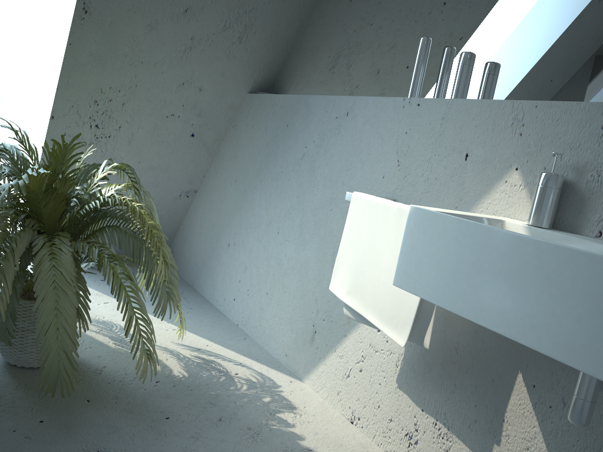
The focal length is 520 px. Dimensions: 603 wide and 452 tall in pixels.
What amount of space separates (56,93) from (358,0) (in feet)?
4.93

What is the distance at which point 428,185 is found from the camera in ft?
5.74

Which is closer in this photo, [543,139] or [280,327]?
[543,139]

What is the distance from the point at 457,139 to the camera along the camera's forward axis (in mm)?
1662

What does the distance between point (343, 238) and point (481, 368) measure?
0.59 metres

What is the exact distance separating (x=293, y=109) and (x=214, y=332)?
117cm

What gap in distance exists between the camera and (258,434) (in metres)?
1.79

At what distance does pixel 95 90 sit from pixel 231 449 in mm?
1841

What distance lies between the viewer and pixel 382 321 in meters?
1.59

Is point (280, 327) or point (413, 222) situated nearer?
point (413, 222)

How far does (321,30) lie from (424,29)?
2.33ft

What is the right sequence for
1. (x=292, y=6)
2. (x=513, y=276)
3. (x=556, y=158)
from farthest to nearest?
(x=292, y=6)
(x=556, y=158)
(x=513, y=276)

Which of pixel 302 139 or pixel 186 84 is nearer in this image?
pixel 302 139

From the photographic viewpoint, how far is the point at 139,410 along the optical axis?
1.80 meters

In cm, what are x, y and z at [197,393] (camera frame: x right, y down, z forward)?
(-40, 64, 199)

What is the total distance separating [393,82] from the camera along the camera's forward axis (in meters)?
2.10

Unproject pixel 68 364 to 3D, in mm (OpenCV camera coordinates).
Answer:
(-718, 425, 1606)

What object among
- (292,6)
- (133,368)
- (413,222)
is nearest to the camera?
(413,222)

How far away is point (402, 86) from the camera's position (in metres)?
2.06

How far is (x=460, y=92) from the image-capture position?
171 cm

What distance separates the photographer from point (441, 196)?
170 cm

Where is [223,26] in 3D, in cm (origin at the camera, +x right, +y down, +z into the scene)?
(-38, -97, 254)

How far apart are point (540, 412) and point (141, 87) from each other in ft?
7.44
